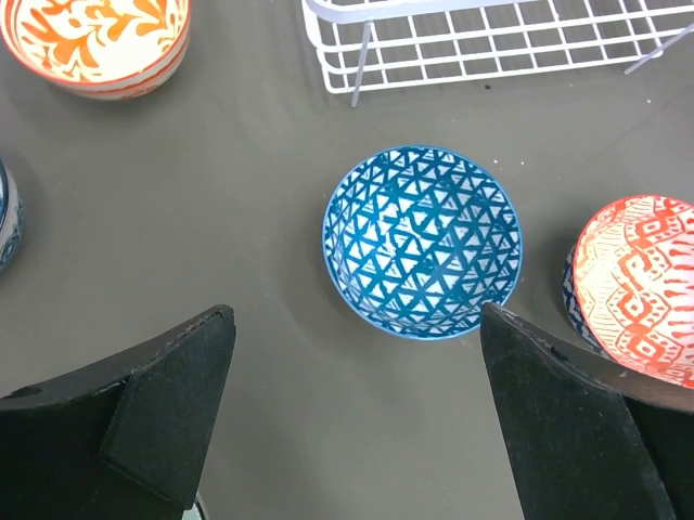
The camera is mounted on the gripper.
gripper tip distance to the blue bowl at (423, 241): 15.5cm
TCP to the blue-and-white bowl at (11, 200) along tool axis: 10.4cm
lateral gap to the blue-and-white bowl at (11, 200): left: 20.5cm
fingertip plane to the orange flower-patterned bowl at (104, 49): 23.2cm
